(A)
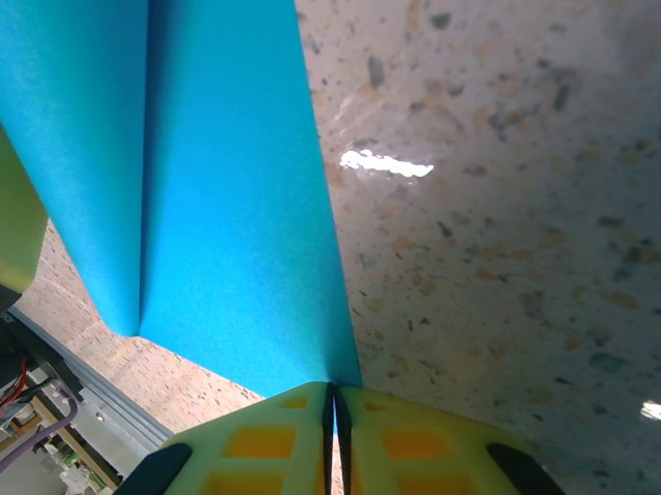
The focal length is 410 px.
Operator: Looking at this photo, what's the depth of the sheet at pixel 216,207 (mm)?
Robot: Roughly 78 mm
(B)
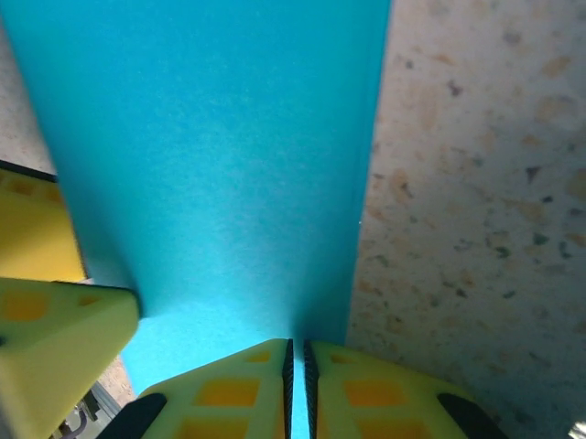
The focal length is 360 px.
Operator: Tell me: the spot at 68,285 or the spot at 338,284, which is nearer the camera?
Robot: The spot at 338,284
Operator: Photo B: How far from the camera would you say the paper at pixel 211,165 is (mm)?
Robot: Roughly 78 mm
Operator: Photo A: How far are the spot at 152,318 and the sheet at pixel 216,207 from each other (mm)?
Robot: Roughly 77 mm
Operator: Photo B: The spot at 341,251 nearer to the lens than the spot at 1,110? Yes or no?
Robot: Yes
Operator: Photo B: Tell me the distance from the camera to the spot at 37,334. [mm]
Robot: Roughly 79 mm
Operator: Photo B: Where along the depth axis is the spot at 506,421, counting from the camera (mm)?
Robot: Roughly 64 mm
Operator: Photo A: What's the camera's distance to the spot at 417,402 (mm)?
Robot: Roughly 77 mm
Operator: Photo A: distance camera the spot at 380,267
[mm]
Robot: Roughly 63 mm
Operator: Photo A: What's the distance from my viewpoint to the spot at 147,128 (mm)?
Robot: Roughly 77 mm
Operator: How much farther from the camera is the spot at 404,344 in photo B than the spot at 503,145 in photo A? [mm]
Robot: 30 mm
